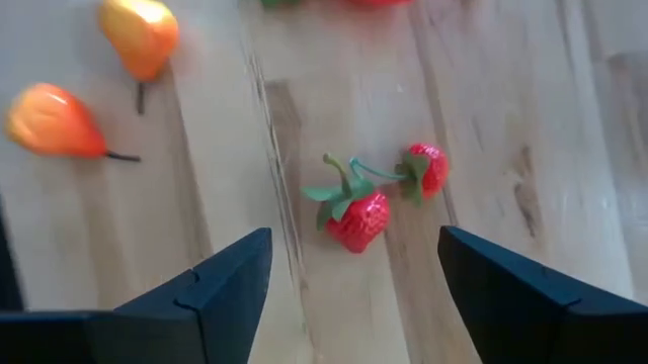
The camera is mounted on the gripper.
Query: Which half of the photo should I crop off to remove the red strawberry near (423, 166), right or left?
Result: right
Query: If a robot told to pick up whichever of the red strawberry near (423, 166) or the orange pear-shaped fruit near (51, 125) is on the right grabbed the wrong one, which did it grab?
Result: the orange pear-shaped fruit
